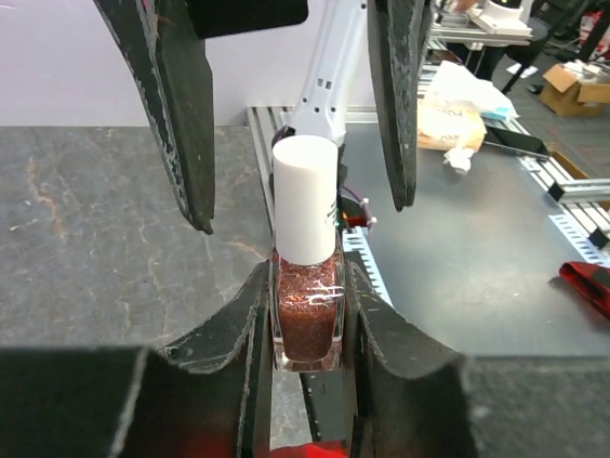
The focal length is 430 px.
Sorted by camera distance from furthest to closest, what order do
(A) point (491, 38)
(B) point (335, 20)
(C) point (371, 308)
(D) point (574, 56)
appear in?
(D) point (574, 56)
(A) point (491, 38)
(B) point (335, 20)
(C) point (371, 308)

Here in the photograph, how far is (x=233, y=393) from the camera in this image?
0.204 feet

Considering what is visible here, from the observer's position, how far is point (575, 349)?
516mm

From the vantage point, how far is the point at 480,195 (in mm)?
709

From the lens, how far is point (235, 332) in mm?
88

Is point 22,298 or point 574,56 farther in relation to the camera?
point 574,56

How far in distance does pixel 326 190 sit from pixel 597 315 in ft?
2.022

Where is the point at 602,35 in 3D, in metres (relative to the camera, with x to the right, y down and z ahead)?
(2.307, -1.498, 3.146)

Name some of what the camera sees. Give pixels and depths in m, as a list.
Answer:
- white cap [306,200]: 0.099 m

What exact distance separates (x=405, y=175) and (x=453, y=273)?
506 millimetres

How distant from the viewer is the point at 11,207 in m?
0.561

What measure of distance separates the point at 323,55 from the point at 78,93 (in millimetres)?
478

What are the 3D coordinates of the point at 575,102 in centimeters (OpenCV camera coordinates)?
(182.7, -85.3, 276.0)

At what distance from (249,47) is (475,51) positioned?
34.50 inches

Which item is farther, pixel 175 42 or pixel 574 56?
pixel 574 56

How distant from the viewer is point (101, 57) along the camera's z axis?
675mm

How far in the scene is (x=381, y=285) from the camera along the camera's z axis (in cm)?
54.8

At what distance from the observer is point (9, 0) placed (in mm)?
597
